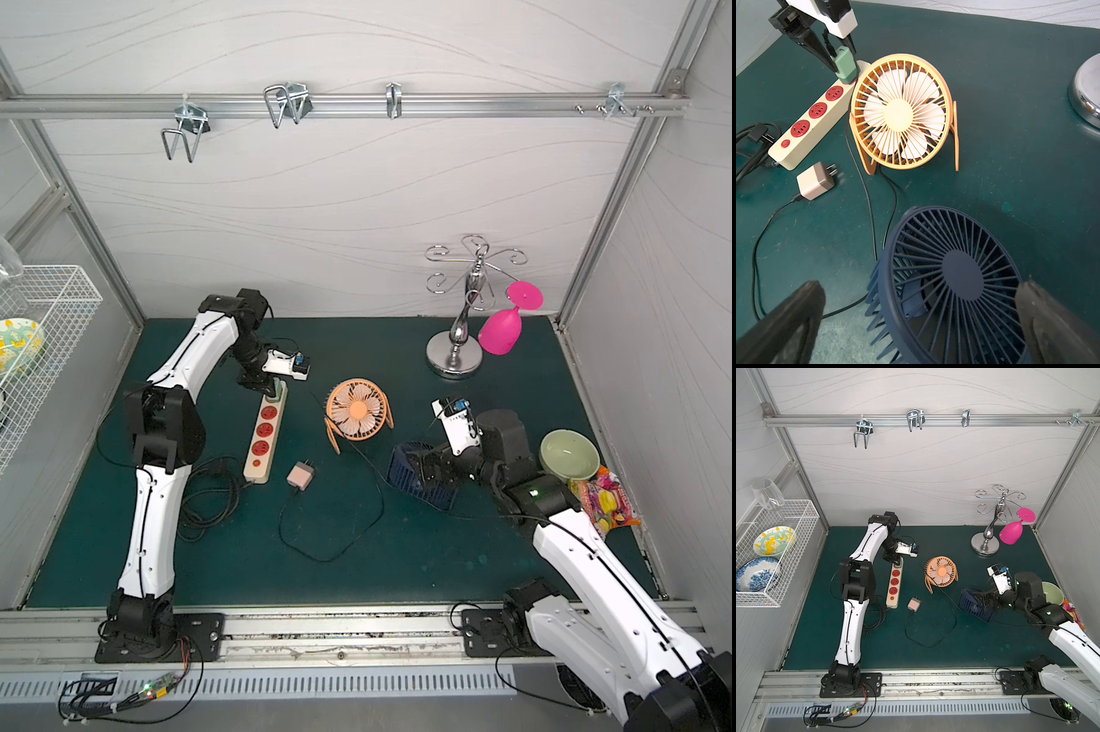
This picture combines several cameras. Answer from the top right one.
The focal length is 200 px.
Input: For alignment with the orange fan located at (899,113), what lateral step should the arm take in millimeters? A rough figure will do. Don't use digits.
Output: Left twenty-two millimetres.
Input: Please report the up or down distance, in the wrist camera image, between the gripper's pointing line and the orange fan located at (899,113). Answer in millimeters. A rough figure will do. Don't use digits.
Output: Up thirty-nine millimetres.
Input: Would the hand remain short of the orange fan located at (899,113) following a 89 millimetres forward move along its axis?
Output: Yes.
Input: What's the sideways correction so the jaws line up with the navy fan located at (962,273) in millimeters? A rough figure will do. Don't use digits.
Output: Right thirty-eight millimetres.
